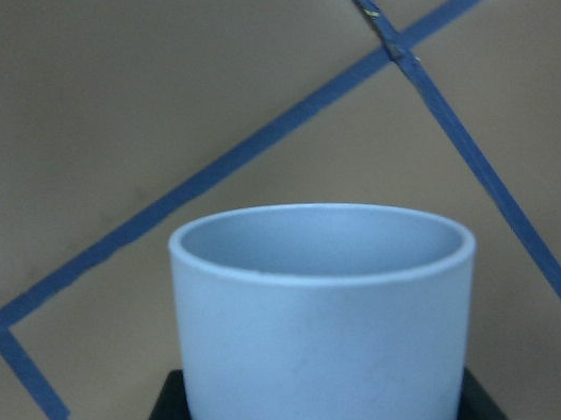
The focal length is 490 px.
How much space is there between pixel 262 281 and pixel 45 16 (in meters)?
0.20

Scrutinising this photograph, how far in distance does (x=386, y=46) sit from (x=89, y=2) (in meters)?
0.15

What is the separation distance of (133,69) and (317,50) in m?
0.09

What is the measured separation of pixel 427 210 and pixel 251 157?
0.09 meters

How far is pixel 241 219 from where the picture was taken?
187 mm

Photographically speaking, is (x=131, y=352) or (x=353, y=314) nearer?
(x=353, y=314)

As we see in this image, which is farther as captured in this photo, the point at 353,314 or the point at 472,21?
the point at 472,21

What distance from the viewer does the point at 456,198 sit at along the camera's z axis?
0.25m

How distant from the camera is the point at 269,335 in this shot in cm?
11.7

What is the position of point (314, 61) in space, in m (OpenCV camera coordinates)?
(0.017, -0.075, 0.248)

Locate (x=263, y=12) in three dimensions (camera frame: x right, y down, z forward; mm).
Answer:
(-8, -99, 246)

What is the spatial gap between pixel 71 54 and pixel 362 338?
19.9 cm

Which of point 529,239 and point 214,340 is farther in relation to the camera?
point 529,239

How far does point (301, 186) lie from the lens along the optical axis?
24.5 centimetres

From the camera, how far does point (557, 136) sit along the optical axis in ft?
0.84

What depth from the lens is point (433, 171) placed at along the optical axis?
25.2 cm

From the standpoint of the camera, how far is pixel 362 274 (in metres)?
0.19

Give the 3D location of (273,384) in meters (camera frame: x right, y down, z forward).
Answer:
(-0.002, 0.042, 0.120)

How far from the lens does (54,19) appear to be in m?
0.24

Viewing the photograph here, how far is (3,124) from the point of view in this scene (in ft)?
0.77
